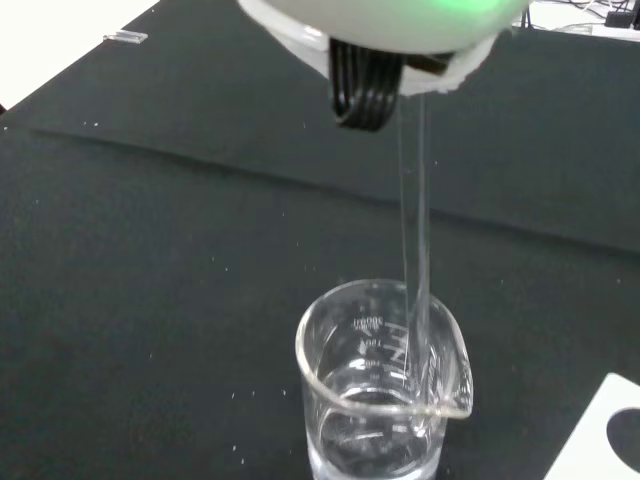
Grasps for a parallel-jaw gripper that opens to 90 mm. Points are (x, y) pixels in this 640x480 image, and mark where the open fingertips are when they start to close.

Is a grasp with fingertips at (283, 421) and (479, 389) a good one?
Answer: Yes

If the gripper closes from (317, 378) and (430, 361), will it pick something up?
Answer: No

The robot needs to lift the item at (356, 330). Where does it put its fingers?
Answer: [[277, 373], [488, 390]]

